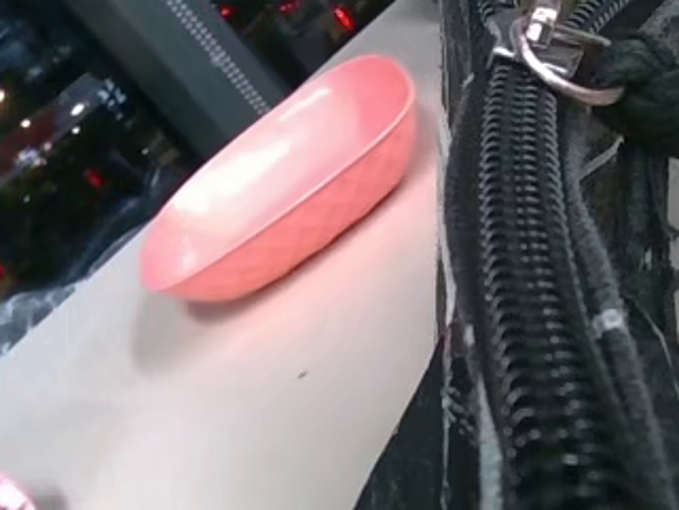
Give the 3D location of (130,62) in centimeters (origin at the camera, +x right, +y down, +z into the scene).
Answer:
(-18.3, -17.1, 78.8)

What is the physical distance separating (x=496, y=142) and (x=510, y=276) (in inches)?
0.58

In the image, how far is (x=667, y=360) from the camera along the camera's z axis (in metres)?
0.069

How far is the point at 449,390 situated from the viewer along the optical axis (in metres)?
0.069

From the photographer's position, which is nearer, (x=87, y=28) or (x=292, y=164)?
(x=292, y=164)

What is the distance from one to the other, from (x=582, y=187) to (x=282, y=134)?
0.389 meters

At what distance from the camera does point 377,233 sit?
13.76 inches

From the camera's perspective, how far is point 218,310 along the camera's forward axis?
1.295 ft

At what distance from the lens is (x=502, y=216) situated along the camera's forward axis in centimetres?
6.6

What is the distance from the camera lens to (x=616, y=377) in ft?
0.191

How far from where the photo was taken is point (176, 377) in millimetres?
363

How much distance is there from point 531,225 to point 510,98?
1.6 cm

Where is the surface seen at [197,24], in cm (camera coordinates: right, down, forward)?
(-11.9, -19.7, 75.0)

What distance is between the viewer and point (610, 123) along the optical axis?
84mm

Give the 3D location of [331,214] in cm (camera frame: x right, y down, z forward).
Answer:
(-0.3, -1.6, 35.1)

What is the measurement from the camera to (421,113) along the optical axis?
16.71 inches

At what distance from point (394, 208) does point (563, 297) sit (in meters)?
0.297

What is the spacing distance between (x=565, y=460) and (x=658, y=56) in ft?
0.160

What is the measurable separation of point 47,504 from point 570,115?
0.308 m
